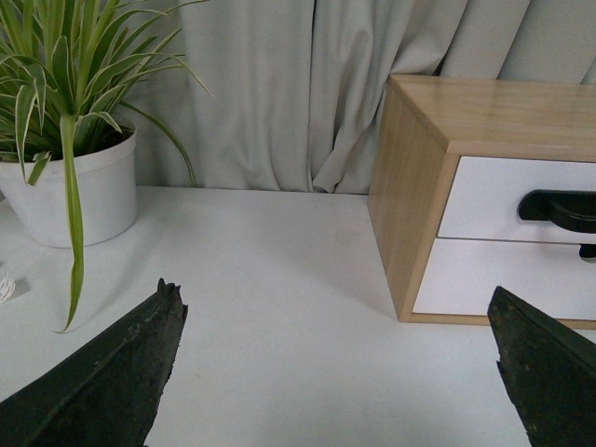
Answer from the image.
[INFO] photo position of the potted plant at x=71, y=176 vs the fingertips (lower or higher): higher
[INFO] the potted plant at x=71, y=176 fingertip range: 0.355 m
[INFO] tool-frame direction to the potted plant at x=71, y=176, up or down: down
